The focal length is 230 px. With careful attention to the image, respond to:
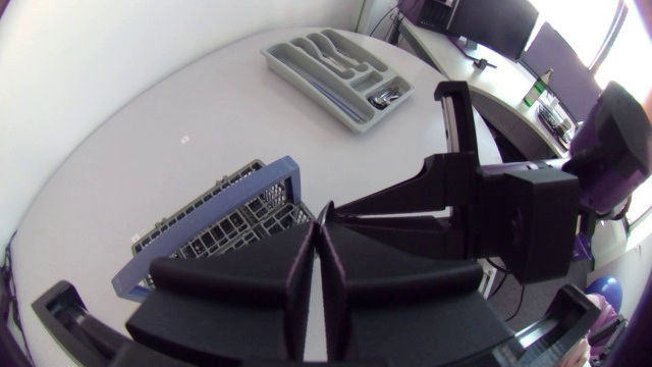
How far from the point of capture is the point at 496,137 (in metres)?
1.70

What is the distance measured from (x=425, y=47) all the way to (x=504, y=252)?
3.576ft

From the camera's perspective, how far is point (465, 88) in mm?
116

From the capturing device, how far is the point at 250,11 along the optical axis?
636 mm

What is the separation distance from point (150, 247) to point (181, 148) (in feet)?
1.14

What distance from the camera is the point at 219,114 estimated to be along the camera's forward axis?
1.609 ft

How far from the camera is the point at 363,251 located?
6.1 cm

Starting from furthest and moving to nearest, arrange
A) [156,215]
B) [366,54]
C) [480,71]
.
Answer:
[480,71] > [366,54] > [156,215]

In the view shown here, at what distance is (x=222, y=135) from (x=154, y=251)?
359mm

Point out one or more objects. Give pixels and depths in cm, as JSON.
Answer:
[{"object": "drawer tray", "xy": [336, 59], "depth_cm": 65.3}]

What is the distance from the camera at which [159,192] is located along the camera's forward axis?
373 millimetres

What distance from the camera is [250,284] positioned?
1.48 inches

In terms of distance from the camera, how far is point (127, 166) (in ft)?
1.26

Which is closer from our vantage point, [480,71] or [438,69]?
[438,69]

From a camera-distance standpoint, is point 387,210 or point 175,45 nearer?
point 387,210

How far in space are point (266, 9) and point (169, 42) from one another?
0.37m

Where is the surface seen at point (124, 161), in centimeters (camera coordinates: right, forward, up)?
(-43.2, 38.9, 1.0)

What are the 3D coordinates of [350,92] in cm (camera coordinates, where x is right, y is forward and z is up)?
(8.3, 53.3, 17.8)
